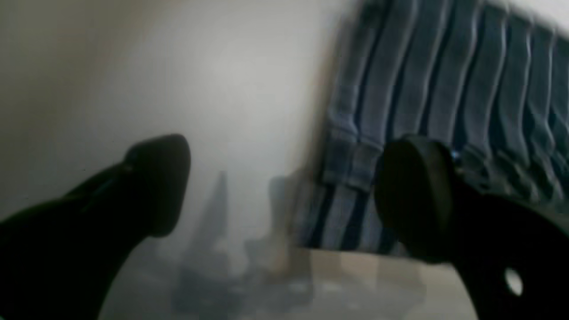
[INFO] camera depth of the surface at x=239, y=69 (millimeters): 170
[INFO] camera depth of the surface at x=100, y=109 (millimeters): 160
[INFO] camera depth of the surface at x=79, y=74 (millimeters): 160
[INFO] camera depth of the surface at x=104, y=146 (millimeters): 160
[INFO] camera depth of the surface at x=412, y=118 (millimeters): 177
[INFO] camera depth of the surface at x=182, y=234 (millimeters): 163
